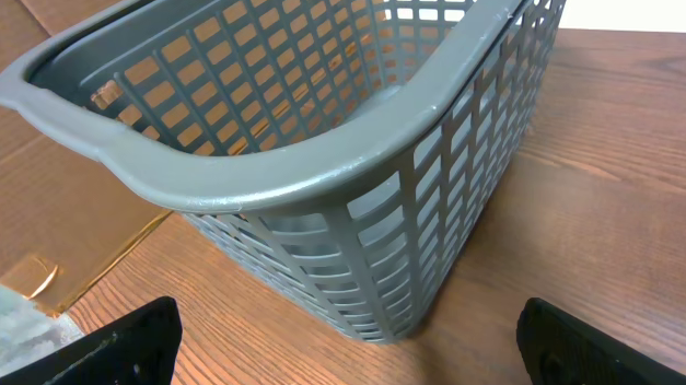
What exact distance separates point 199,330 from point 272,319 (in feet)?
0.278

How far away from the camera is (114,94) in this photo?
288 millimetres

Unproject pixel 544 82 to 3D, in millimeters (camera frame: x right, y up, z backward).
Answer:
(298, 163, -521)

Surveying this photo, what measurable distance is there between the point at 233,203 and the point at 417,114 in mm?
60

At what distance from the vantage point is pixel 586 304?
0.305 m

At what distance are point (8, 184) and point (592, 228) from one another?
0.610 m

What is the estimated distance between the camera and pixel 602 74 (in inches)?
19.89

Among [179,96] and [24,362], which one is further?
[24,362]

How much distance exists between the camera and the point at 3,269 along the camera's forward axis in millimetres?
396

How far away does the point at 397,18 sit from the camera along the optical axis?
458mm

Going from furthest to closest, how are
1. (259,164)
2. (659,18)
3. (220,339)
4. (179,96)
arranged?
(659,18)
(220,339)
(179,96)
(259,164)

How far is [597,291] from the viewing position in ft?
1.016

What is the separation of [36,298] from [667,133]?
2.546ft

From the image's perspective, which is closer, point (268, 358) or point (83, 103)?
point (83, 103)

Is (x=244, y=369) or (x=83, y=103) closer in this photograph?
(x=83, y=103)

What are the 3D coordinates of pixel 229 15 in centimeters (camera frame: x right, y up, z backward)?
(-11.4, 17.7, -35.4)

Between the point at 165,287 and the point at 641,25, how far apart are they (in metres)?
0.804

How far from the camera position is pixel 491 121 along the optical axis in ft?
0.765

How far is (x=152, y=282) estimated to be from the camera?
1.461 feet

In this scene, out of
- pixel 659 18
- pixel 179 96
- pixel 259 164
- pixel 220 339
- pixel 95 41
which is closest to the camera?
pixel 259 164

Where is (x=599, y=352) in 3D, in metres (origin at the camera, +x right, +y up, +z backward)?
(0.048, -0.030, -0.065)

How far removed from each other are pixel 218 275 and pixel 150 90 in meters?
0.224

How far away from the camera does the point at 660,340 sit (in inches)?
10.83
